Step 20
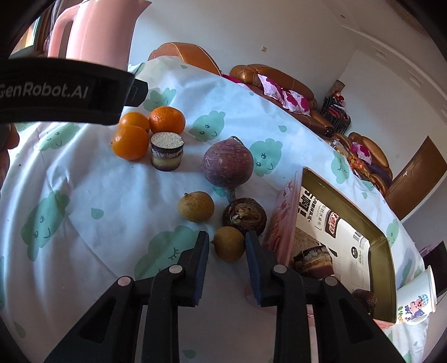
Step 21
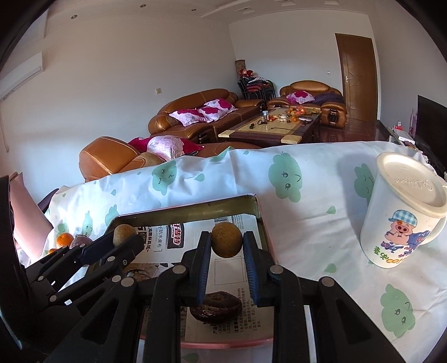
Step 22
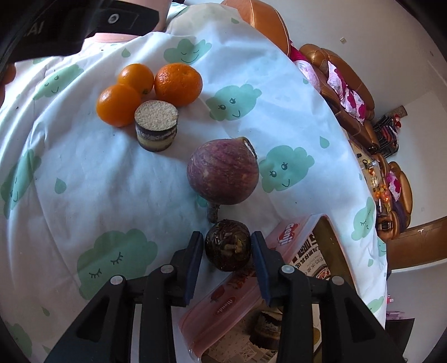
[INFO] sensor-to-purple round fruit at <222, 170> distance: 10.0 centimetres
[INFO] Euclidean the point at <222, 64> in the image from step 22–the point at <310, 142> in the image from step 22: 13.6 centimetres
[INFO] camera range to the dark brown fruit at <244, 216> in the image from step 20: 13.7 centimetres
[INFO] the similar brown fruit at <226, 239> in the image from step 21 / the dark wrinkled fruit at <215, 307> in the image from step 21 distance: 5.4 centimetres
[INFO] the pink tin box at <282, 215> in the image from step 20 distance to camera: 14.7 centimetres
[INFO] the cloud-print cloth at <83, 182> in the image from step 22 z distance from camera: 9.6 centimetres
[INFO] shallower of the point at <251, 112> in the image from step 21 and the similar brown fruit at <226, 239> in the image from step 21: the similar brown fruit at <226, 239> in the image from step 21
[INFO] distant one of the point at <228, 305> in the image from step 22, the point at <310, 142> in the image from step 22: the point at <310, 142> in the image from step 22
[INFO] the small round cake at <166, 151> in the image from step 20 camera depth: 14.8 centimetres
